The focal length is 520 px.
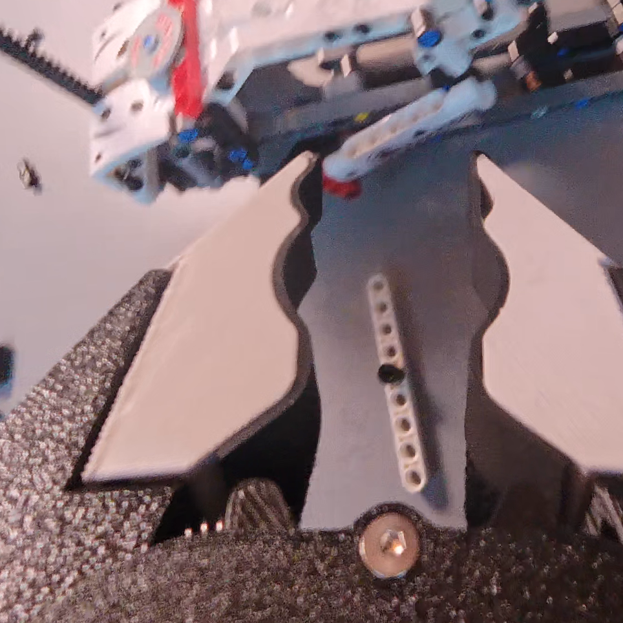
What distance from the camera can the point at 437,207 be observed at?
0.627ft

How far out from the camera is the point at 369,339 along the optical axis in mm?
194

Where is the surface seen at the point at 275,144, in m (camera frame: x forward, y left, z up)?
(0.171, 0.010, 0.058)

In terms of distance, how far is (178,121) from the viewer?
0.486 ft

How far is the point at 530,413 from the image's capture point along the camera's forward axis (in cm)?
6.9

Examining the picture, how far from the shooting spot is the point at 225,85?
14.4 cm

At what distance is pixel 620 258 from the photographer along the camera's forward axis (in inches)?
6.38

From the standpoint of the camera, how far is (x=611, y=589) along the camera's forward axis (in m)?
0.05

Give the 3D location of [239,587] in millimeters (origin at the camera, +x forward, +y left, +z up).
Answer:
(57, 6, -25)

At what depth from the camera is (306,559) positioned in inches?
2.25

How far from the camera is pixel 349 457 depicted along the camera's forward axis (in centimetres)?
19.1

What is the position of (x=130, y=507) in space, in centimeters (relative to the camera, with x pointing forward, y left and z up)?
(6.9, 1.9, -2.1)
